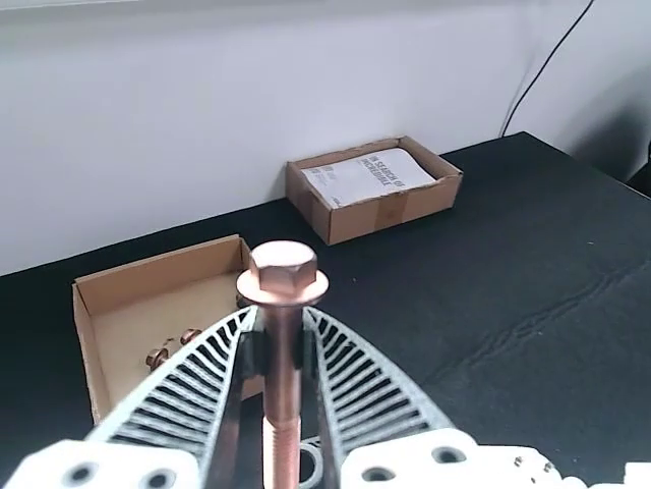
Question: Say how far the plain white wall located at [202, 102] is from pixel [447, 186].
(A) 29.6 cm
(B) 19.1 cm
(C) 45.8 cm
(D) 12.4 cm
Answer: (A)

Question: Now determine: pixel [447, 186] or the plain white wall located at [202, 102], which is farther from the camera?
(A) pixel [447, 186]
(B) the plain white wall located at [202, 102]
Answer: (A)

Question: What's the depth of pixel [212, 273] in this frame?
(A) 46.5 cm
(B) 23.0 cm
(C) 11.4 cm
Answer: (A)

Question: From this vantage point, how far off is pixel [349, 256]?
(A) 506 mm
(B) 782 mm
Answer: (A)

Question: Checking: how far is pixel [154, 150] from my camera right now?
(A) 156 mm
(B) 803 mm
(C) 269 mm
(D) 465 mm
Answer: (D)

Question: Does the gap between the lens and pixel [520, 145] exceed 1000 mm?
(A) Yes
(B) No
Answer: (B)

